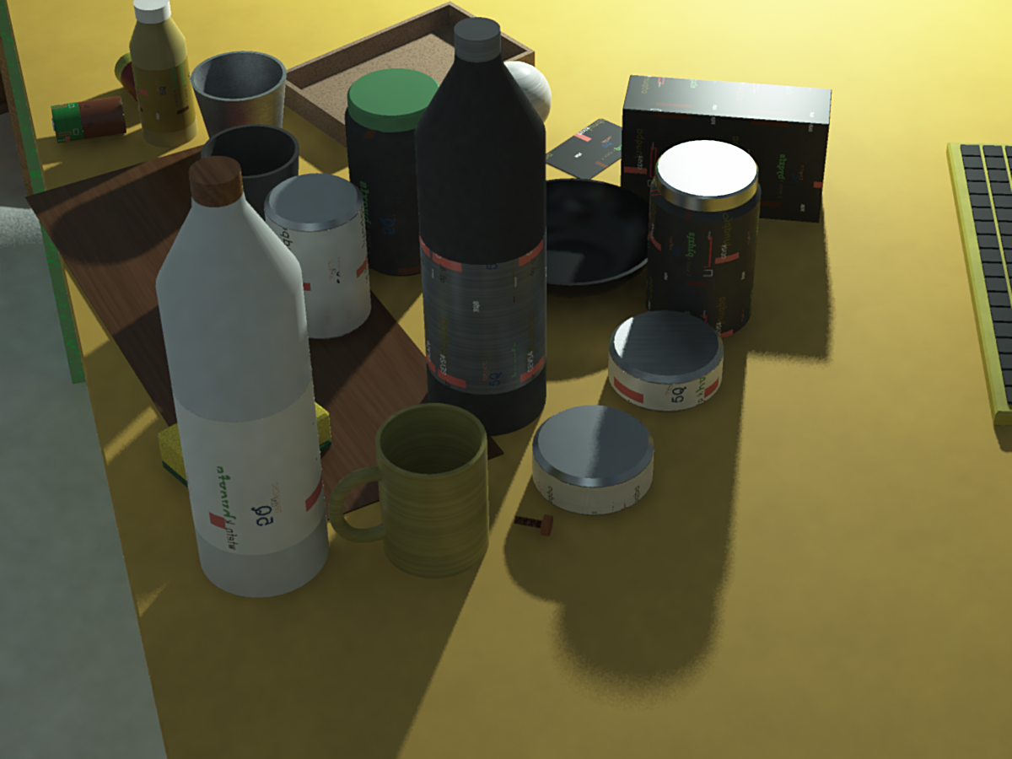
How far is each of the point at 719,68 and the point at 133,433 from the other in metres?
0.688

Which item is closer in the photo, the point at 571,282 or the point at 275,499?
the point at 275,499

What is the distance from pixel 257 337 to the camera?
1.166 m

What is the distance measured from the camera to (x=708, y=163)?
4.752ft

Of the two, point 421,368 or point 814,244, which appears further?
point 814,244

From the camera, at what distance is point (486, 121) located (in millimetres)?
1267

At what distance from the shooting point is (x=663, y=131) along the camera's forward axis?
1.590 m

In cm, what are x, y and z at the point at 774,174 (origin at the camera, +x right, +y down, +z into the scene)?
(21.9, -16.7, 159.9)

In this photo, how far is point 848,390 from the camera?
4.785 feet

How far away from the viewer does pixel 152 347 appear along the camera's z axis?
59.32 inches

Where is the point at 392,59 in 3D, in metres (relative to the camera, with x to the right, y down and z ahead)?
(-0.106, -0.299, 1.828)

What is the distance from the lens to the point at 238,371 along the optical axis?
117.7 cm

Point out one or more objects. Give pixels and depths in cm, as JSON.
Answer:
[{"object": "bolt", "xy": [537, 523], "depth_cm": 134.2}, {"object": "cup", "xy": [239, 90], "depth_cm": 171.1}]

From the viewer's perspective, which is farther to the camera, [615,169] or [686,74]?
[686,74]

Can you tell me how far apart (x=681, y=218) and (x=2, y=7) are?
989mm

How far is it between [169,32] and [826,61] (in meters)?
0.603

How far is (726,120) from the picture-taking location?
157.3 cm

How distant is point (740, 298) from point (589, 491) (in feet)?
0.765
